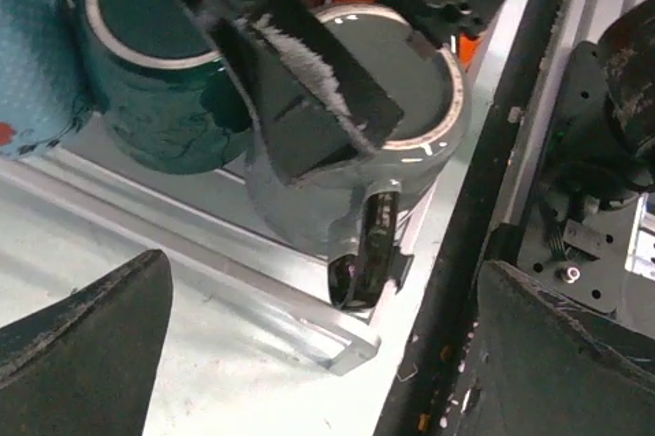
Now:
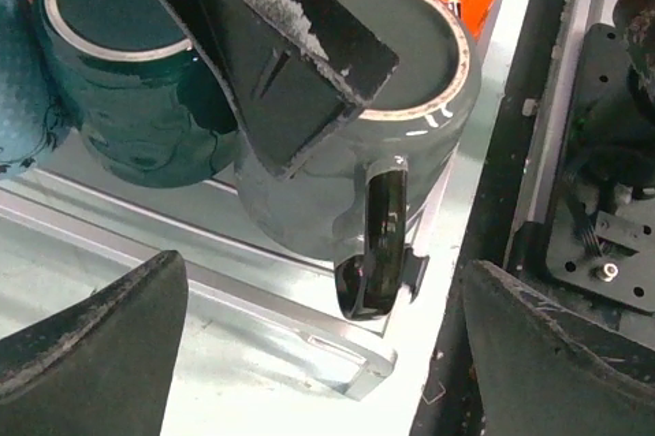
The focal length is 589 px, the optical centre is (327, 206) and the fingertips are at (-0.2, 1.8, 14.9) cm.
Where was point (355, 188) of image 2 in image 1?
[353, 199]
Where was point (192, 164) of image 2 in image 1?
[205, 156]
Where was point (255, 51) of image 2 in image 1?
[285, 92]
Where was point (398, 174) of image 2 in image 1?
[393, 194]
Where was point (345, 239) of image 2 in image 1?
[340, 240]
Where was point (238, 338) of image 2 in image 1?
[236, 313]
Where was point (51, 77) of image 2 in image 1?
[82, 66]
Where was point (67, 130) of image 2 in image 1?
[90, 114]
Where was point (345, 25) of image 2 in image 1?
[364, 85]
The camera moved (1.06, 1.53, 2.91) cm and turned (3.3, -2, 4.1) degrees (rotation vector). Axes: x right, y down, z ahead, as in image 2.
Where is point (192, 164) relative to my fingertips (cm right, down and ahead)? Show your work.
Match in image 1: (205, 156)
Lens distortion: small
With the camera's turn undone = (205, 156) rotated by (-3.3, 2, -4.1) degrees = (225, 198)
Shift in y = 198 − 164 = 34 px
Pixels from centre = 198 − 206 = -8 px
Depth = (focal length × move down − pixels from centre × move ahead) / shift = (589 × 1.53 − (-8) × 2.91) / 34 = (901.17 − (-23.28)) / 34 = 924.45 / 34 = 27.2 cm
Right of the camera = (x − centre x) × depth / focal length = (192 − 327) × 27.2 / 589 = -6.2 cm
Down from the camera = (y − centre y) × depth / focal length = (164 − 206) × 27.2 / 589 = -1.9 cm
Offset = (right, down, depth) − fingertips = (-6.2, -1.9, 27.2) − (-0.2, 1.8, 14.9) = (-6.0, -3.7, 12.3) cm
Would closing now pinch that exact spot? no
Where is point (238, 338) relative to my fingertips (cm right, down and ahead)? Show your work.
Match in image 1: (236, 313)
Lens distortion: small
With the camera's turn undone = (236, 313) rotated by (-3.3, 2, -4.1) degrees = (265, 353)
Shift in x = 265 − 238 = 27 px
Pixels from centre = 265 − 327 = -62 px
Depth = (focal length × move right − pixels from centre × move ahead) / shift = (589 × 1.06 − (-62) × 2.91) / 27 = (624.34 − (-180.42)) / 27 = 804.76 / 27 = 29.8 cm
Right of the camera = (x − centre x) × depth / focal length = (238 − 327) × 29.8 / 589 = -4.5 cm
Down from the camera = (y − centre y) × depth / focal length = (338 − 206) × 29.8 / 589 = 6.7 cm
Offset = (right, down, depth) − fingertips = (-4.5, 6.7, 29.8) − (-0.2, 1.8, 14.9) = (-4.3, 4.9, 14.9) cm
Would closing now pinch that exact spot? no
